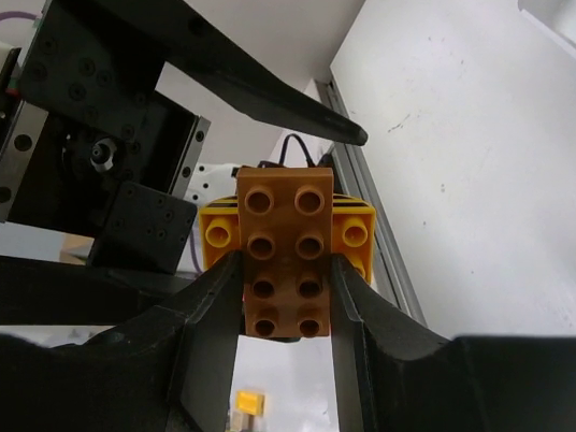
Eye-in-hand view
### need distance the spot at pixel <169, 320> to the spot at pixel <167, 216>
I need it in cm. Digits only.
12.7

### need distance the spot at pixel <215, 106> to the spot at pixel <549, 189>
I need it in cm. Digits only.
60.8

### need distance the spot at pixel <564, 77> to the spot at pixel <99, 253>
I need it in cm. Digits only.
34.2

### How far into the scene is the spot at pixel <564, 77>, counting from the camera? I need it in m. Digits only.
0.310

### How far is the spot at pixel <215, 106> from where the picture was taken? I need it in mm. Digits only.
782

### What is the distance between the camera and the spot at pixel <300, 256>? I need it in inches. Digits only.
5.5

